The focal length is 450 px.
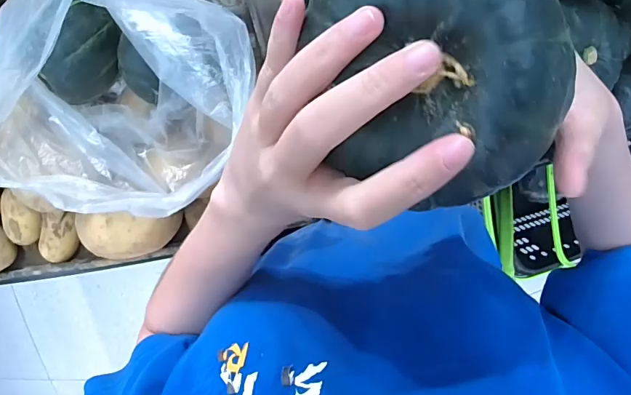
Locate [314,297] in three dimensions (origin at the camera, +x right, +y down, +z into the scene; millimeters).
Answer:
(0, 66, 289)

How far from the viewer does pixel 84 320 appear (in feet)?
5.207

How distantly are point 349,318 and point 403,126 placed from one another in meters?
0.153

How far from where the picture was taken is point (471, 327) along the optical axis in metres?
0.242

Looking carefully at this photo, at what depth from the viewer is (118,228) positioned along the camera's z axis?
40.7 cm

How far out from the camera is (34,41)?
0.704ft

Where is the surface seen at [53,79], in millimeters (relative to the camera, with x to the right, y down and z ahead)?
(-212, -90, 306)

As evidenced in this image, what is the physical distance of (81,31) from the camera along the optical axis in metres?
0.296

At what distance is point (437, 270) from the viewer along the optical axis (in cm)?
29.1

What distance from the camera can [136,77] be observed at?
32.6 cm

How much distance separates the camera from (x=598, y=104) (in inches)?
6.95

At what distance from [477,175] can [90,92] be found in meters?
0.320

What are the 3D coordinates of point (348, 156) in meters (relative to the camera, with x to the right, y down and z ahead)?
(0.012, -0.015, 0.162)

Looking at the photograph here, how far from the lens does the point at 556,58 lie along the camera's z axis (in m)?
0.121
